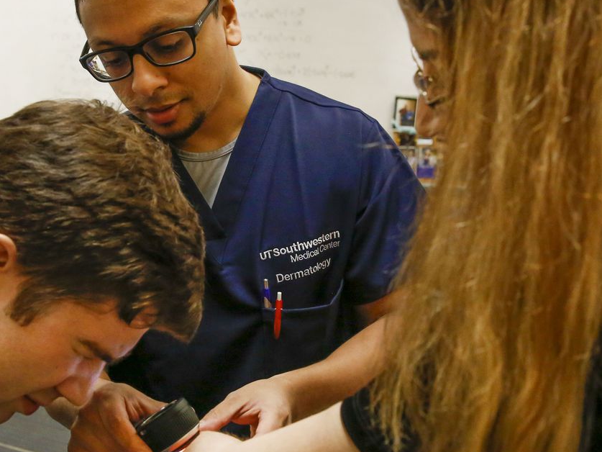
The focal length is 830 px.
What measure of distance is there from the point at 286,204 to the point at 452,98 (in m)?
0.63

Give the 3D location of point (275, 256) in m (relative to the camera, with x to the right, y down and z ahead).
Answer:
(-0.04, 0.05, 1.27)

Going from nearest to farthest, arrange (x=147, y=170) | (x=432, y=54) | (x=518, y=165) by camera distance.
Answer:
(x=518, y=165) → (x=432, y=54) → (x=147, y=170)

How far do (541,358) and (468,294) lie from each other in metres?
0.07

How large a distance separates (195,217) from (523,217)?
0.52 meters

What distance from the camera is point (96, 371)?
1056 millimetres

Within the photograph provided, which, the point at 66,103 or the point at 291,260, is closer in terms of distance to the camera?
the point at 66,103

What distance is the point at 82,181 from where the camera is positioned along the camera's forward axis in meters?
0.92

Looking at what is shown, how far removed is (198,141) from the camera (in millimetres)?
1333

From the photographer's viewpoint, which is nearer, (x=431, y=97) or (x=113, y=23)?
(x=431, y=97)

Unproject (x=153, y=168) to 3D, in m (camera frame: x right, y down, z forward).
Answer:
(-0.18, -0.07, 1.00)

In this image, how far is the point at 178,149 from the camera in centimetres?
133

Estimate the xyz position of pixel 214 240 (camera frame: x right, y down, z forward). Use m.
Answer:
(-0.13, 0.02, 1.28)

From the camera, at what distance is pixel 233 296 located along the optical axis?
1.25 m

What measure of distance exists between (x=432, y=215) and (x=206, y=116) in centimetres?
70

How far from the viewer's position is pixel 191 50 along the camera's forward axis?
127cm

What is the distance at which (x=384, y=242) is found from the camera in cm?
131

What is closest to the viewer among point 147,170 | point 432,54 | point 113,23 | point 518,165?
point 518,165

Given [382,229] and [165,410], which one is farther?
[382,229]

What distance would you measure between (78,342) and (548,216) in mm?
599

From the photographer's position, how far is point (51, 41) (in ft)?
15.2

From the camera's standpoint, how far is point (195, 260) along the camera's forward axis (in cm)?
103

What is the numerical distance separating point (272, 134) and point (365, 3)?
2.67 meters
